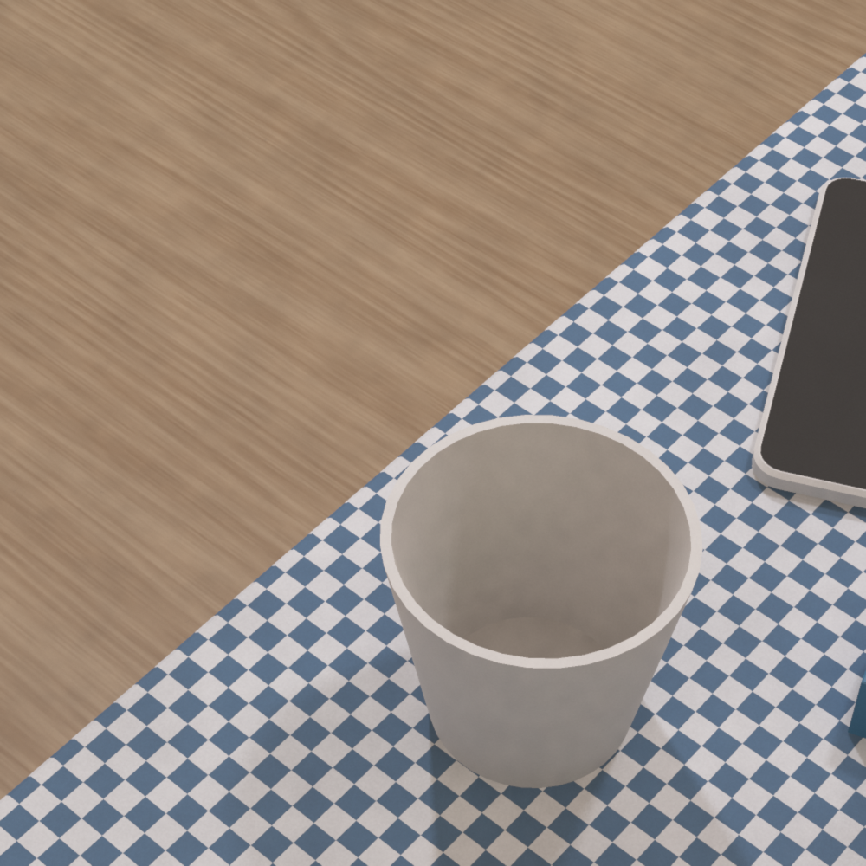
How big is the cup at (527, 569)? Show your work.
Physical size ≈ 10.2 cm
Endpoints: (446, 748), (594, 424)
Size in the image = sqrt((594 - 446)^2 + (748 - 424)^2) = 356 px
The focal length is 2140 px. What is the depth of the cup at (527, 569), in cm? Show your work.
Depth = focal length * physical size / size in the image = 2140 * 10.2 / 356 = 61.3 cm
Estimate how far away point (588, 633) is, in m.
0.636
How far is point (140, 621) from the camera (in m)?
1.697
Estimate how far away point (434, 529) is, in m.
0.601
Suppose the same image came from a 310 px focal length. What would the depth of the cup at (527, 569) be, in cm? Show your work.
Depth = focal length * physical size / size in the image = 310 * 10.2 / 356 = 8.9 cm
